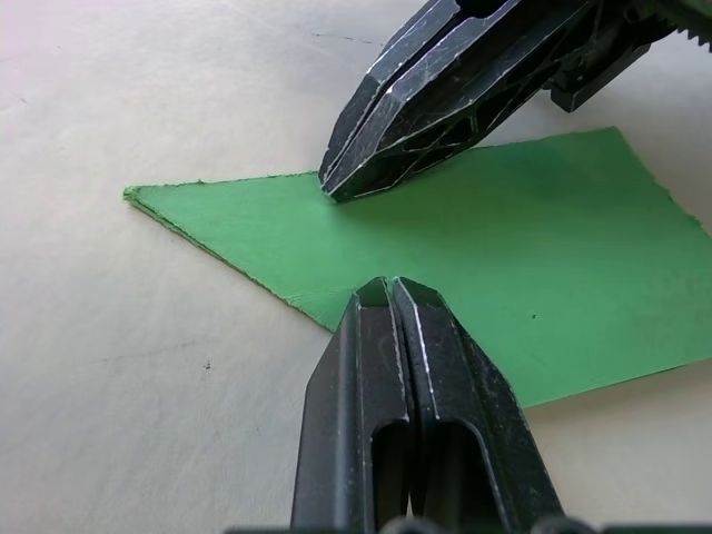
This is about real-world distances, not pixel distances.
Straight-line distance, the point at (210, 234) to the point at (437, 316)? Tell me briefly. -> They're about 6.0 cm apart.
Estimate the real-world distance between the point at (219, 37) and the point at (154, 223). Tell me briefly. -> Approximately 7.6 cm.
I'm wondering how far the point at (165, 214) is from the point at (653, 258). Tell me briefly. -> Estimated: 12.8 cm.
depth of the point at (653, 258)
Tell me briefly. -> That's 11.8 cm.
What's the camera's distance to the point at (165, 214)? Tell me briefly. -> About 10.6 cm from the camera.
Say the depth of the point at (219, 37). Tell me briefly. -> 14.3 cm or so.
